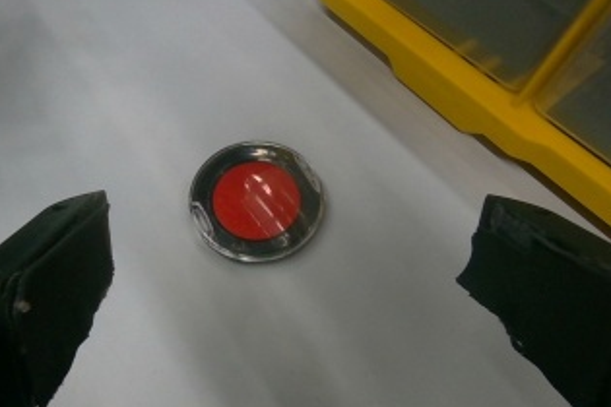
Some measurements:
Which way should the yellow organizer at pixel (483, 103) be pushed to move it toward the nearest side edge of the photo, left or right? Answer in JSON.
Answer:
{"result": "right"}
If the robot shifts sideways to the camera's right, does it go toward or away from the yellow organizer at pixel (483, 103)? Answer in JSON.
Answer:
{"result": "toward"}
